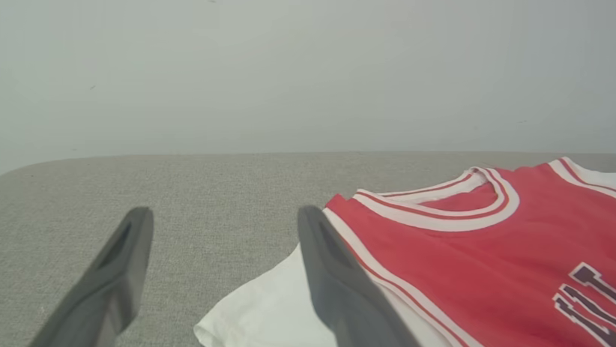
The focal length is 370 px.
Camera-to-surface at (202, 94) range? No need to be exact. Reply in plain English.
I'd estimate 57 centimeters.

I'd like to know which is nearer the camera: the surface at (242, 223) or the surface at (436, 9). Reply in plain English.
Should be the surface at (242, 223).

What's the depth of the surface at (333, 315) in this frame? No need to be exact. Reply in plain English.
Looks like 8 centimeters.

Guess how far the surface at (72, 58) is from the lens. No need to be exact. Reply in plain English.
52 centimeters or so.

